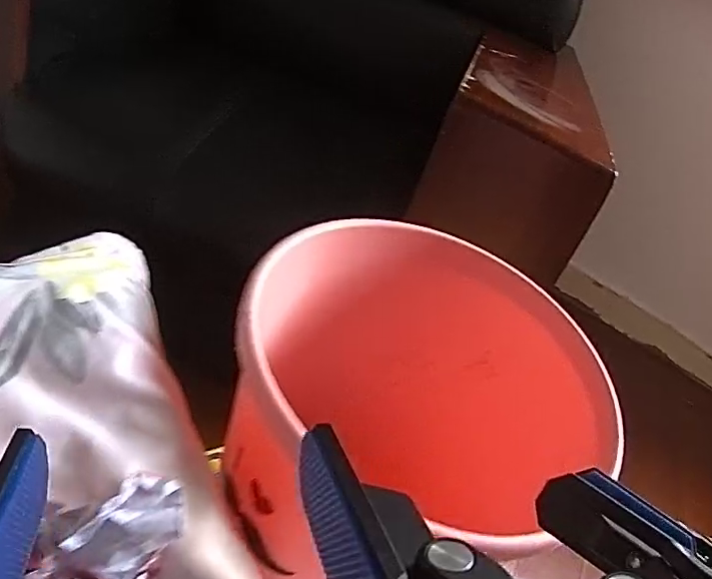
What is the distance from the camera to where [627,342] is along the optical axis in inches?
55.87

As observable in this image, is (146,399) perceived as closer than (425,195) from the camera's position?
Yes

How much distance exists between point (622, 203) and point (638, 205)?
0.039 meters

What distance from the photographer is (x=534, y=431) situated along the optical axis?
1.283ft

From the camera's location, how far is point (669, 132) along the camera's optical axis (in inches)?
46.42

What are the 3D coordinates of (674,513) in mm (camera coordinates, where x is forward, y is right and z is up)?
(1047, 656, -418)

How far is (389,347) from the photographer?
17.19 inches

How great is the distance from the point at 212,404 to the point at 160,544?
2.218 ft

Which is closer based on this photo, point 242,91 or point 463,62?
point 242,91

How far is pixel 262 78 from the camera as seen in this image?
0.944m

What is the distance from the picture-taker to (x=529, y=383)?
0.401 meters

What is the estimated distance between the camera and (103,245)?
13.08 inches

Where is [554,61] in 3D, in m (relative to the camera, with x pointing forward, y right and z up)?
(0.923, 0.340, 0.356)

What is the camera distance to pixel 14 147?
715 mm

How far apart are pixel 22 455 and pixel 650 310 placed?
1540 millimetres

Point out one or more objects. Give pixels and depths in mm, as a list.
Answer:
- crumpled foil wrapper (103, 568): 182 mm
- black armchair (283, 77): 978 mm
- pink bucket (424, 388): 453 mm

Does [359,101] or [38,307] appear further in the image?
[359,101]

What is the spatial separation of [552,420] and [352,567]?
0.320m
